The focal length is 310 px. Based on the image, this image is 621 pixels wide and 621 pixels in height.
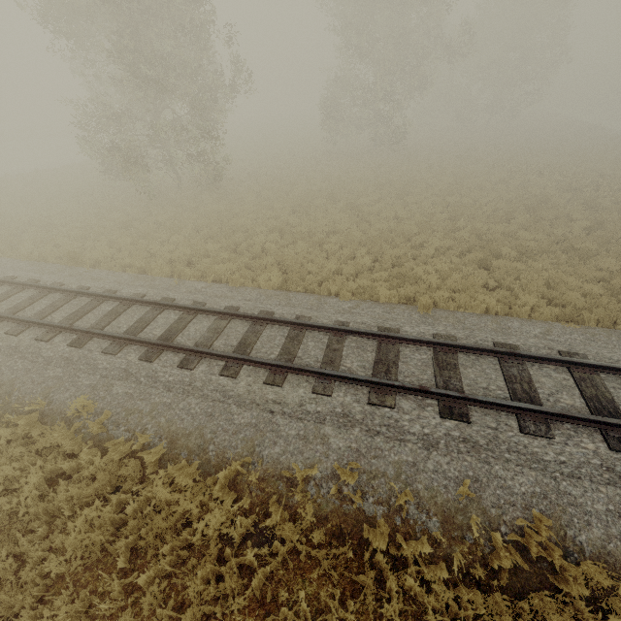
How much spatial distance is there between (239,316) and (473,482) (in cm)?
641

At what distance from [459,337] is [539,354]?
166 cm

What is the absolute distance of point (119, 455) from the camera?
19.2 feet

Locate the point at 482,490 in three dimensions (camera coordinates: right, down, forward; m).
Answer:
(2.80, 2.92, 5.04)

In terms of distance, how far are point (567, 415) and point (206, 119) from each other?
68.1 feet

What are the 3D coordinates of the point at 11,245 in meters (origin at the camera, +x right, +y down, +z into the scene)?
(-14.20, -3.06, 14.73)

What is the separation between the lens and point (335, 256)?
39.2 feet

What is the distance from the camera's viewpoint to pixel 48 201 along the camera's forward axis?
1870cm

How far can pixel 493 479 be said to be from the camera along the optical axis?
517 centimetres

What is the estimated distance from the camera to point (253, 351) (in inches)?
299

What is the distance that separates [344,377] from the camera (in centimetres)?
668

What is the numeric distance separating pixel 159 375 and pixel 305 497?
418cm

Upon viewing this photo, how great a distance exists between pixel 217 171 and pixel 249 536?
18866mm

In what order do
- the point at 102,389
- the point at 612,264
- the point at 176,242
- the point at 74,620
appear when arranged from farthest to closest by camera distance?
the point at 176,242
the point at 612,264
the point at 102,389
the point at 74,620

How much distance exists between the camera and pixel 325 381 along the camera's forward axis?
22.0ft

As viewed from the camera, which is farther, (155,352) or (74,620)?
(155,352)

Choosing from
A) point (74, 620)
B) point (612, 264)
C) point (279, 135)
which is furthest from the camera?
point (279, 135)

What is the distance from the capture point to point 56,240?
14.2 metres

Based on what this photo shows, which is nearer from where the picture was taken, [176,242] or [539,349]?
[539,349]

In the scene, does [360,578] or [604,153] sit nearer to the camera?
[360,578]

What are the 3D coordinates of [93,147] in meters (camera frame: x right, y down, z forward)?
(-12.29, -9.26, 17.59)

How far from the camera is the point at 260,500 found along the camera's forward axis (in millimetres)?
5395
